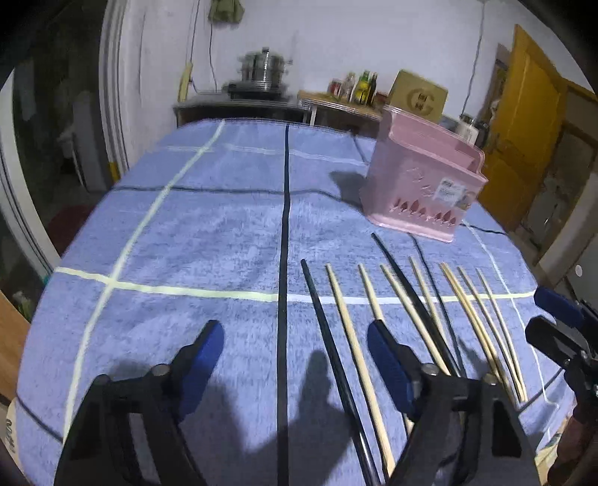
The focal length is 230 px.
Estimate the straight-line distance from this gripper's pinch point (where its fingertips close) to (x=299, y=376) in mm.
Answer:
43

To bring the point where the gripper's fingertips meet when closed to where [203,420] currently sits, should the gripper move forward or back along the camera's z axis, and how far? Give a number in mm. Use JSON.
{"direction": "back", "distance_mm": 22}

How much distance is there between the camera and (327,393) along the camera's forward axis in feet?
0.440

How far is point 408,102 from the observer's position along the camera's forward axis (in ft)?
2.840

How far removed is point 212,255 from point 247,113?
1.190 m

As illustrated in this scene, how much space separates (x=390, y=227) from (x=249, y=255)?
7.08 inches

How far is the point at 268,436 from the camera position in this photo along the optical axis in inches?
4.29

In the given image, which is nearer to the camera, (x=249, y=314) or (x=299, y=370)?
(x=299, y=370)

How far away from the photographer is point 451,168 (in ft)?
0.676

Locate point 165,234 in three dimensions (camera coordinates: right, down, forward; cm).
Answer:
(-13.5, -2.8, 20.7)

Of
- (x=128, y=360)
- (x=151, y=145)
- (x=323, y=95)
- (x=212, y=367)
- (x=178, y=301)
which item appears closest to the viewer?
(x=212, y=367)

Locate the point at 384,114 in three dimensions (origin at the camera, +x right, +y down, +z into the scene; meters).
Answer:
(0.114, -0.191, 0.237)

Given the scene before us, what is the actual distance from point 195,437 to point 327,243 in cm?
20.4

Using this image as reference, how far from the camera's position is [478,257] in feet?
0.884

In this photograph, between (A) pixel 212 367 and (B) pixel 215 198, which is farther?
(B) pixel 215 198

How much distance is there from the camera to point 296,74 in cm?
113.9

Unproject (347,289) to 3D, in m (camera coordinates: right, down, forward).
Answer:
(0.045, 0.024, 0.198)

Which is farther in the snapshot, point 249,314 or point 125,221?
point 125,221

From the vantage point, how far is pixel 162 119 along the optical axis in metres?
0.846

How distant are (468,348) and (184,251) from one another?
29.2 centimetres

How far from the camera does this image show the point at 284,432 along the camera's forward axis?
0.113 meters

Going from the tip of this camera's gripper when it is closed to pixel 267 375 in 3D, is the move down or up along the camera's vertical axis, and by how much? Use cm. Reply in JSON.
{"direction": "down", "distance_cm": 4.0}

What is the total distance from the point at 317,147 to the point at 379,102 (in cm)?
118.8

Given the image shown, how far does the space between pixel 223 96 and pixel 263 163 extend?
3.561 ft

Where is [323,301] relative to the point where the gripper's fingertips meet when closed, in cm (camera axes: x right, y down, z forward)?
(2.2, -0.2, 5.5)

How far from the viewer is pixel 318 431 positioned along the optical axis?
0.115 meters

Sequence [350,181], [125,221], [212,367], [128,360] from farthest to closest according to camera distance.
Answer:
1. [350,181]
2. [125,221]
3. [128,360]
4. [212,367]
